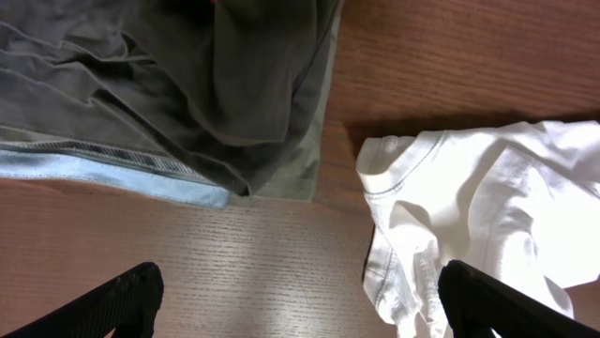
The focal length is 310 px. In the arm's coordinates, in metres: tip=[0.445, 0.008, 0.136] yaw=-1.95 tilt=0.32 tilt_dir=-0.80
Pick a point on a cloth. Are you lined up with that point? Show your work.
Cloth: pixel (136, 73)
Spot straight below the gripper: (277, 188)
Error right in the image ≈ -0.073 m
Error up in the image ≈ 0.071 m
Image right, in the arm's axes = (cos(yaw), sin(yaw)) = (cos(-1.95), sin(-1.95)) = (-0.370, -0.929)
Image up, in the arm's axes = (-sin(yaw), cos(yaw)) = (0.929, -0.370)
Move = error right × image right + error up × image up = -0.073 × (-0.370, -0.929) + 0.071 × (0.929, -0.370) = (0.093, 0.042) m
New position = tip + move = (0.445, 0.008) + (0.093, 0.042) = (0.538, 0.050) m
Length of the move = √(0.093² + 0.042²) = 0.102 m
Lined up (within 0.02 m)? 0.102 ≥ 0.02, so no
